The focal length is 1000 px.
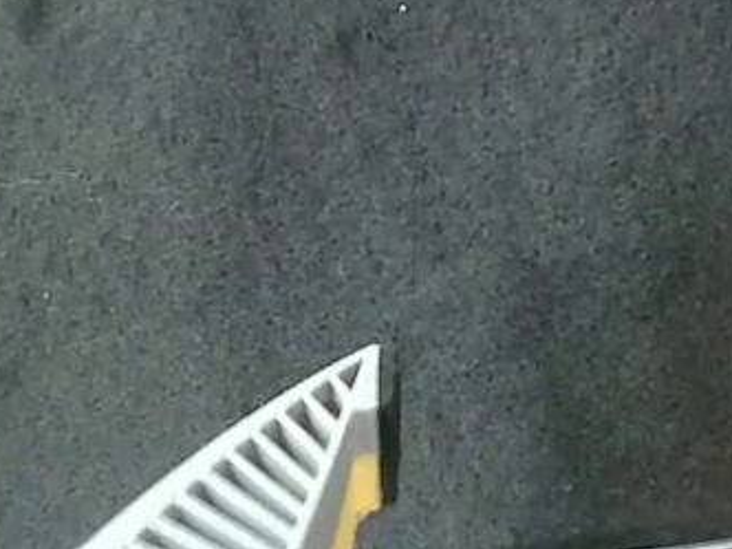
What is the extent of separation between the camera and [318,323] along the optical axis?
15.7cm

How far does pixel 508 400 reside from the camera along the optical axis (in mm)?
146

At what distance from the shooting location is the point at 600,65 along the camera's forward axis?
0.458ft

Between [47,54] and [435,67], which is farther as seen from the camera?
[47,54]

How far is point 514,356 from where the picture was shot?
0.146m

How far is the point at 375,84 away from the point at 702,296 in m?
0.057

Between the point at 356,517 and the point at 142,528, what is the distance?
2.4 cm

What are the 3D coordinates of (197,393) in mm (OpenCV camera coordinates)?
(-27, 19, 165)

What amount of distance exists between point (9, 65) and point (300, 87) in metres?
0.055

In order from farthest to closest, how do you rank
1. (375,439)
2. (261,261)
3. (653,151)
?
(261,261) → (653,151) → (375,439)

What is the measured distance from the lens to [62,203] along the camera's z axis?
17.3 centimetres

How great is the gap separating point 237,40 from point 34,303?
5.7 cm

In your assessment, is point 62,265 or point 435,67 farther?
point 62,265

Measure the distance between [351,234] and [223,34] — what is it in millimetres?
39

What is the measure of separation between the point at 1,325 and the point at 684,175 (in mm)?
117

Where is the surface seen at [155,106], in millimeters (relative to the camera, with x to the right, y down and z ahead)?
(-34, -27, 166)

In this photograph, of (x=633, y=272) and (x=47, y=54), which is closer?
(x=633, y=272)

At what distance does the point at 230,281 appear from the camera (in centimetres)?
16.2

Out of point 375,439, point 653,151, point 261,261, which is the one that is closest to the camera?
point 375,439

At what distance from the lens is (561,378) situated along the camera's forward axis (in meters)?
0.143

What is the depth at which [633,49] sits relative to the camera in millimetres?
138

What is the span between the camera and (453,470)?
0.150m

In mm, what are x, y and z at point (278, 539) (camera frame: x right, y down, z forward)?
(-8, 25, 97)
